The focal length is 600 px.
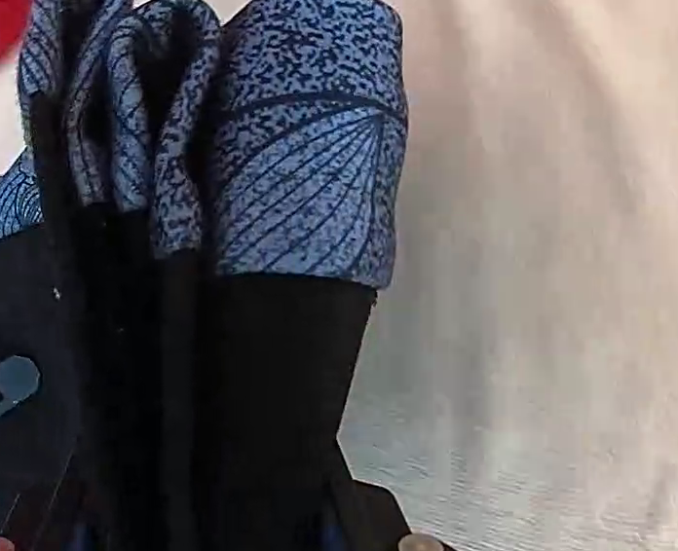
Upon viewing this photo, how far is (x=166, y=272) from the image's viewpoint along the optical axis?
0.090m

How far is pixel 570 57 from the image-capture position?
135 millimetres

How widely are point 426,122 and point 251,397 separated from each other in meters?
0.104

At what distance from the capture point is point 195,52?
9.7 cm

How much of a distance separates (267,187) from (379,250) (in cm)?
2.2

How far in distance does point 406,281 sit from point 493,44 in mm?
73

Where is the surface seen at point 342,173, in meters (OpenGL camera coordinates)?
(0.001, 0.017, -0.097)

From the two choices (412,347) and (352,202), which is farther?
(412,347)

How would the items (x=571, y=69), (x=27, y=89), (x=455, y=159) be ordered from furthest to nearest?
(x=455, y=159) > (x=571, y=69) > (x=27, y=89)

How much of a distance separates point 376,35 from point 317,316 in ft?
0.171

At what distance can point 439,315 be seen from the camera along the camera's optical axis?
0.171 meters

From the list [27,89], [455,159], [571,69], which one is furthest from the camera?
[455,159]

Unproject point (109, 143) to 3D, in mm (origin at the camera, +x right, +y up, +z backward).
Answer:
(-37, 22, -91)

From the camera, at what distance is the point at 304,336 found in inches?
3.76

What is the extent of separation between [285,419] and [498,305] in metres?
0.082

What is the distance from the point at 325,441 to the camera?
0.098m

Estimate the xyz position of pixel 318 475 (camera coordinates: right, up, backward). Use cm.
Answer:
(-0.3, -3.3, -9.7)

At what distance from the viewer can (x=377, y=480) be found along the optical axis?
19.5cm

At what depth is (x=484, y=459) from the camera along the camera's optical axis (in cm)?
16.3

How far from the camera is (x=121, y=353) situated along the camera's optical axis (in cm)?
9.3

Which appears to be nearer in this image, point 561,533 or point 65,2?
point 65,2

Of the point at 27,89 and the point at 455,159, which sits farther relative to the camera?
the point at 455,159

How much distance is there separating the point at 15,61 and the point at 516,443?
527 mm
